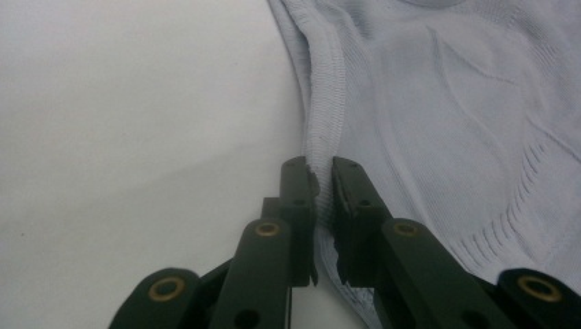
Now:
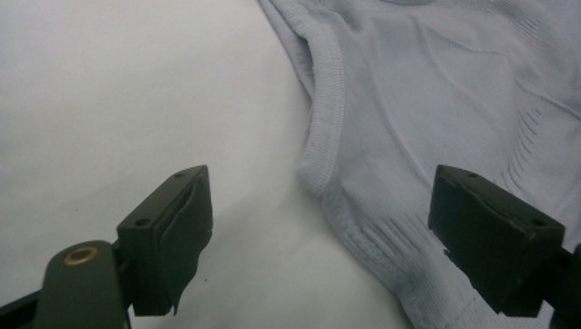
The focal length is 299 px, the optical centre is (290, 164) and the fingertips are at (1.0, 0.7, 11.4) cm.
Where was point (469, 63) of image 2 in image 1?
[482, 90]
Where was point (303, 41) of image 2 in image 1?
[304, 39]
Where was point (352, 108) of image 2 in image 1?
[350, 130]
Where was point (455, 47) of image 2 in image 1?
[469, 69]
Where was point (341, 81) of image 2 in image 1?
[342, 97]
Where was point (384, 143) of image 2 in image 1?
[381, 172]
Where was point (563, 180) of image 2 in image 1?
[557, 225]
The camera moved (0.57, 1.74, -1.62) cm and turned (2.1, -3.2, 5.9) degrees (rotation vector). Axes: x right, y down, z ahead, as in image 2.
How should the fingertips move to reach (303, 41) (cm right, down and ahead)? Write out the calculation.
Same point in image 1: (304, 39)
Lens distortion: small
With the camera's turn undone = (304, 39) rotated by (-2.1, 3.2, -5.9) degrees = (308, 50)
Disparity in y = 50 − 41 = 9 px, too small to triangulate
Depth by eye ≈ 17.9 cm
Right of the camera = (x − centre x) × depth / focal length = (303 − 290) × 17.9 / 299 = 0.8 cm
Down from the camera = (y − centre y) × depth / focal length = (41 − 164) × 17.9 / 299 = -7.4 cm
From the fingertips = (right, down, depth) − fingertips = (0.8, -7.4, 17.9) − (1.0, 0.7, 11.4) = (-0.2, -8.1, 6.5) cm
Would closing now pinch that exact spot? no
